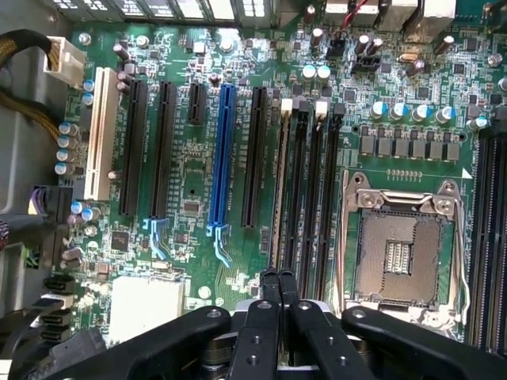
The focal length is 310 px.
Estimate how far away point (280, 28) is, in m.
0.21
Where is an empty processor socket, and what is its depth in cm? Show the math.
Location: (400, 248)
Opposite edges: (396, 303), (400, 214)
Size in the image = sqrt((400 - 396)**2 + (303 - 214)**2) = 89 px
True size ~ 5.5 cm
Distance = focal length * true size / size in the image = 310 * 5.5 / 89 = 19.2 cm
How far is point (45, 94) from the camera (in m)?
0.21
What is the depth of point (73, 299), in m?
0.21
